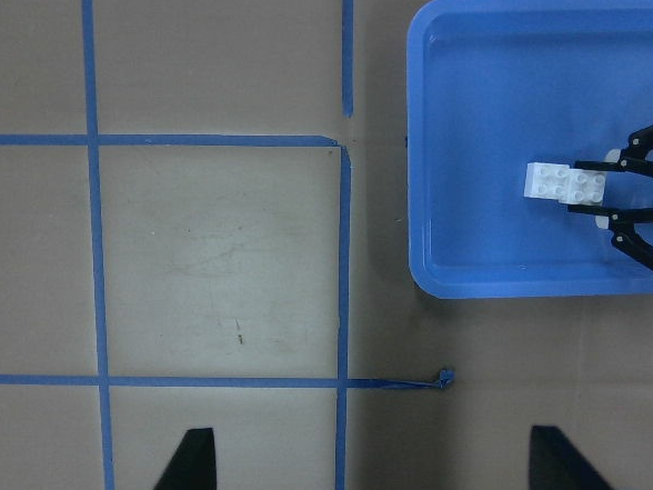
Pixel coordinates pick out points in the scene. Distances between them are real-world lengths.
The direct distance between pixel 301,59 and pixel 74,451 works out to 45.4 cm.
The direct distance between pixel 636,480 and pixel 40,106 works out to 69.9 cm.
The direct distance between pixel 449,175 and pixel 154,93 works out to 28.7 cm.
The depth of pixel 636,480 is 52.2 cm.
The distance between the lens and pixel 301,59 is 47.9 cm.
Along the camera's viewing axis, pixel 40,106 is 49.0 cm out.
